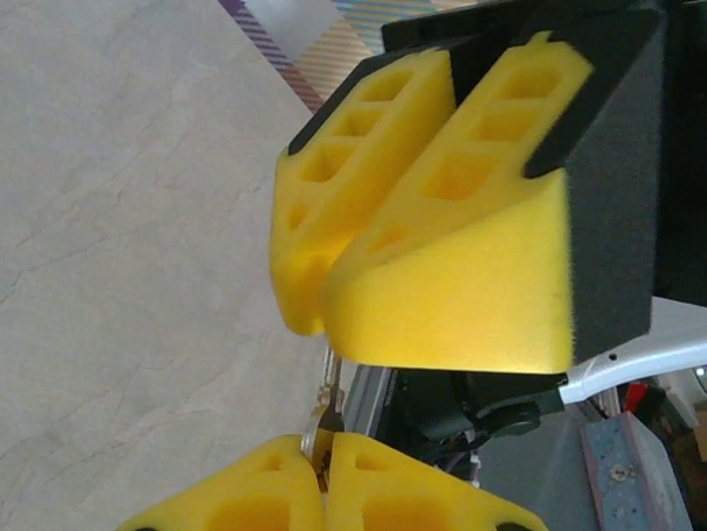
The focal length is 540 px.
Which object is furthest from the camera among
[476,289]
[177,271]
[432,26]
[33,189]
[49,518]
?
[177,271]

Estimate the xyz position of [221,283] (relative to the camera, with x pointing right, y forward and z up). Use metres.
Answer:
(-0.101, 0.402, -0.014)

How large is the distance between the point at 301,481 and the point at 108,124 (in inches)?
14.90

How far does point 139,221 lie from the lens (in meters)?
0.367

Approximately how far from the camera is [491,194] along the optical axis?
0.075 metres

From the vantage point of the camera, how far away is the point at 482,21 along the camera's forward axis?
0.122 m

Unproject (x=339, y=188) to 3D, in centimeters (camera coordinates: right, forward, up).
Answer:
(-0.2, 9.4, 1.3)

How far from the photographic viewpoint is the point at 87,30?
0.407 meters

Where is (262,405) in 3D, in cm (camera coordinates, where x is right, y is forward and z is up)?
(-6.6, 38.2, -10.1)

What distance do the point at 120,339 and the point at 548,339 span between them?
295 mm

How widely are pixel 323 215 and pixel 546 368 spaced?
0.140 feet

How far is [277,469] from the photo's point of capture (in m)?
0.078

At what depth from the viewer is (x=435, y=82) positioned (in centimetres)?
10.8

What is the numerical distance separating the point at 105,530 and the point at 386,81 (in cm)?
27.0

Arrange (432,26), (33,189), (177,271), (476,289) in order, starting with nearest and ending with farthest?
1. (476,289)
2. (432,26)
3. (33,189)
4. (177,271)

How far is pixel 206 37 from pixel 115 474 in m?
0.422

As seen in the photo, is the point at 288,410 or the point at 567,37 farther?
the point at 288,410

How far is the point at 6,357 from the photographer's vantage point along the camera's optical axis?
0.265 m

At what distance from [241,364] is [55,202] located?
0.165 meters

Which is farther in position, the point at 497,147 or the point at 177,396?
the point at 177,396

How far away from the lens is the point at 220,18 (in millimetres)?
560

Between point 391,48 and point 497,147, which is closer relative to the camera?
point 497,147

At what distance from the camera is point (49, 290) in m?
0.297
